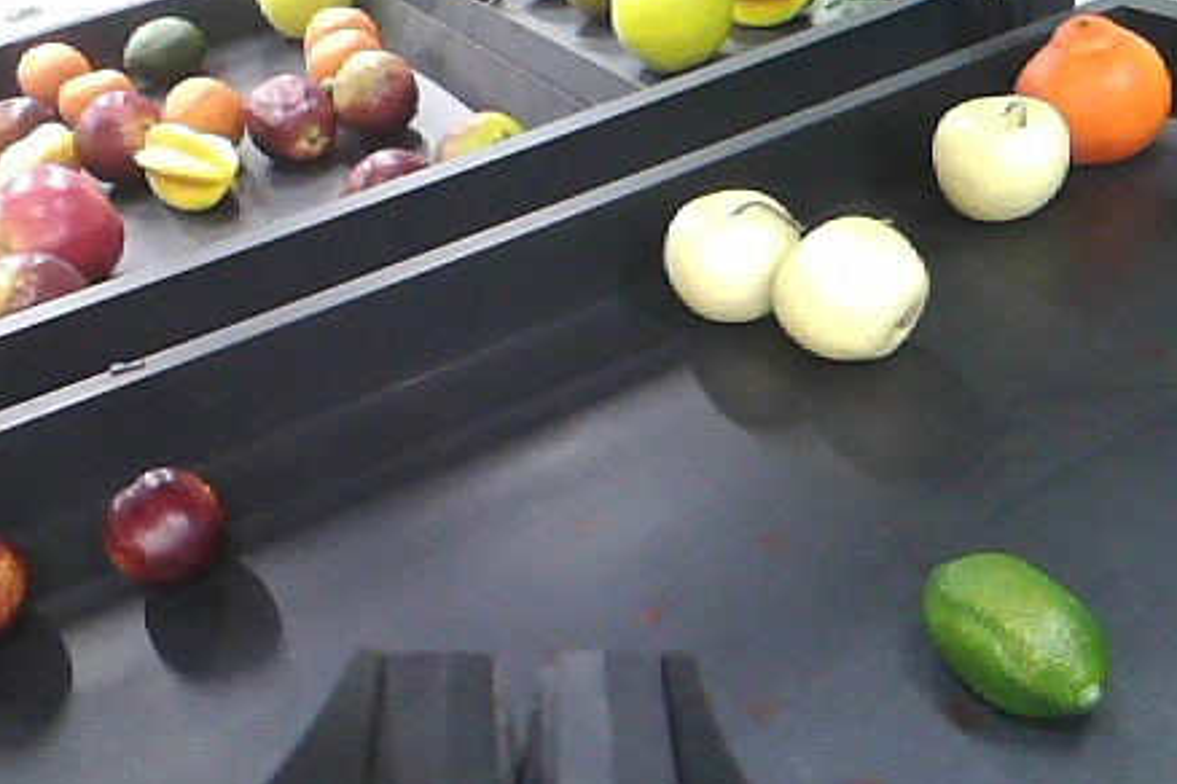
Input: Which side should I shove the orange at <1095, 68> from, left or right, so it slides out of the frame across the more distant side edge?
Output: Right
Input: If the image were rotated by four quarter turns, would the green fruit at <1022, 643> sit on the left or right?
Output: Right
